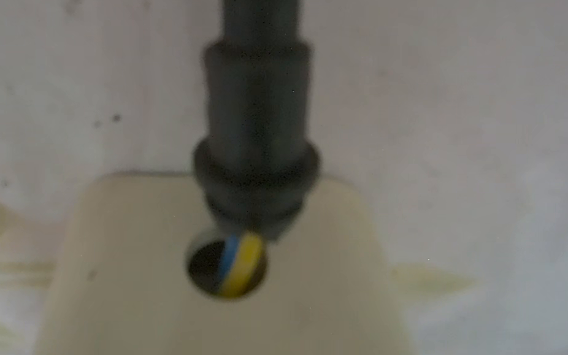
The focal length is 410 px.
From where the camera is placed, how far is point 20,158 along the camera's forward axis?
0.054 meters

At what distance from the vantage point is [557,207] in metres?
0.076

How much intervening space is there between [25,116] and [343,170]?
4.6 cm

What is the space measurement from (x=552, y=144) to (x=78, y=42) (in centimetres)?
6.6

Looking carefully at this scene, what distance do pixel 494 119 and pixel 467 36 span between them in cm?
1.4

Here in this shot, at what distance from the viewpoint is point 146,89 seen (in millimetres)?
50

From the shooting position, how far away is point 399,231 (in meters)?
0.075

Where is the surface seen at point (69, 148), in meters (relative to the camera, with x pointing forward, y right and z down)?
(0.054, -0.030, -0.004)

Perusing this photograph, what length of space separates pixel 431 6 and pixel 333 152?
0.071 feet

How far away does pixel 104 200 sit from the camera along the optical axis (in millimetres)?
56

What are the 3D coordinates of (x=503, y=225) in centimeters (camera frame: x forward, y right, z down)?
(7.7, 3.6, 0.7)

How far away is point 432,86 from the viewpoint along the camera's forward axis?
5.7cm

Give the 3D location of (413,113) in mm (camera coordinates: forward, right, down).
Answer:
(59, 17, -8)

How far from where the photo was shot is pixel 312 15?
4.8cm

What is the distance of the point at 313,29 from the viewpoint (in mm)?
49

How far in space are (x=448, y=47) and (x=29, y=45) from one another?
50 millimetres

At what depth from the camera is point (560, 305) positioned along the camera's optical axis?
97 millimetres

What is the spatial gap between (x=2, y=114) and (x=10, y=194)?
0.047 ft
